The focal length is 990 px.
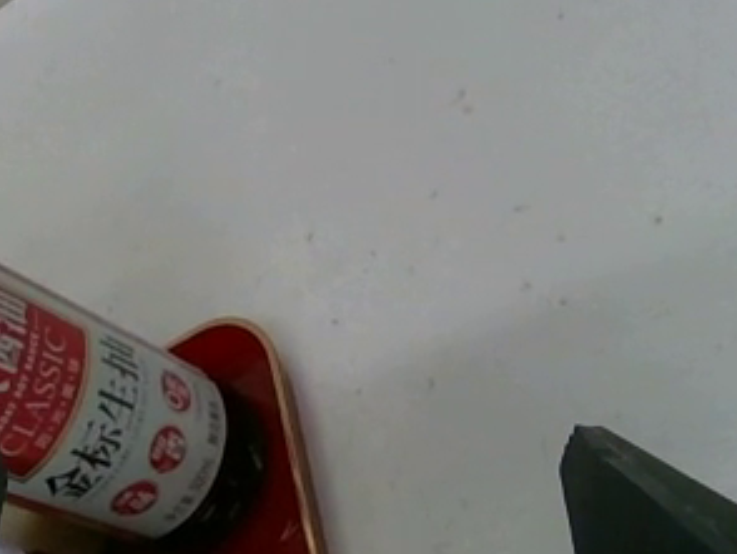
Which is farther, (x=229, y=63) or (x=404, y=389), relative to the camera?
(x=229, y=63)

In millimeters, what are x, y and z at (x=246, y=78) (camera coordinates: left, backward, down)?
(54, -441, -88)

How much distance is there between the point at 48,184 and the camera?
487mm

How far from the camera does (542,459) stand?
296mm

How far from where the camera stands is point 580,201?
328 mm

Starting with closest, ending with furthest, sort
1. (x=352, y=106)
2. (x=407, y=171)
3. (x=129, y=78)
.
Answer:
(x=407, y=171), (x=352, y=106), (x=129, y=78)

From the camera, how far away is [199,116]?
44.7 centimetres

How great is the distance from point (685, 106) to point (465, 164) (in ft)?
0.251

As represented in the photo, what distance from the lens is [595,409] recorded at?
0.963ft

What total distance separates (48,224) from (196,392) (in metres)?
0.195

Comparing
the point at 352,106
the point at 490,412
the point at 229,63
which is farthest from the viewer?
the point at 229,63

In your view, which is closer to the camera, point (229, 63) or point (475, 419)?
point (475, 419)

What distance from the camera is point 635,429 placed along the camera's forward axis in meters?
0.285

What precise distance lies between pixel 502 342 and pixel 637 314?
43 millimetres

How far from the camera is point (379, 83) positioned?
397 mm

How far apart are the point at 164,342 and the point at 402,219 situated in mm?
112

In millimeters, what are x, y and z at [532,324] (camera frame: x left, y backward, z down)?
(-52, -316, 15)

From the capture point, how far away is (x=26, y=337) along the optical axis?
257mm

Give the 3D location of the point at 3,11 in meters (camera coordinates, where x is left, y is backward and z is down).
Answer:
(0.219, -0.586, -0.159)

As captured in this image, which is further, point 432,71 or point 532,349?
point 432,71

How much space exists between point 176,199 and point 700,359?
238 mm

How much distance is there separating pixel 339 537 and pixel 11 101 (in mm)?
342

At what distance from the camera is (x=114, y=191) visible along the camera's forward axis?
1.499 feet
